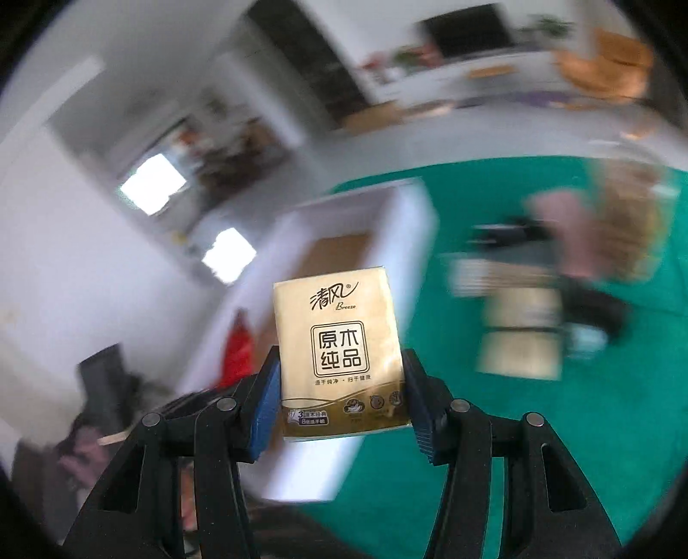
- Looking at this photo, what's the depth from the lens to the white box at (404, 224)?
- 405 mm.
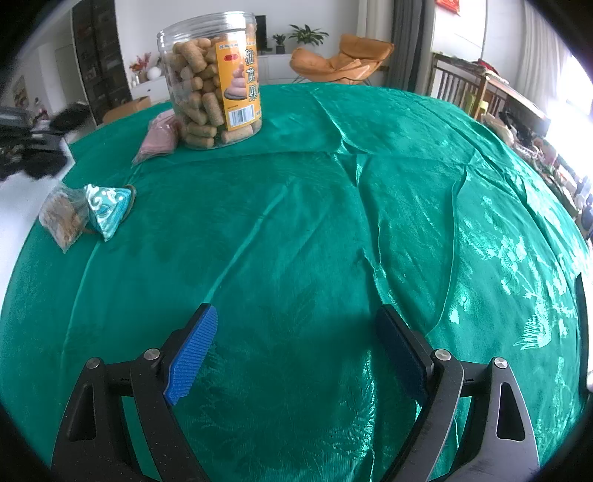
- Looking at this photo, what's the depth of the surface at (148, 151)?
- 211 mm.
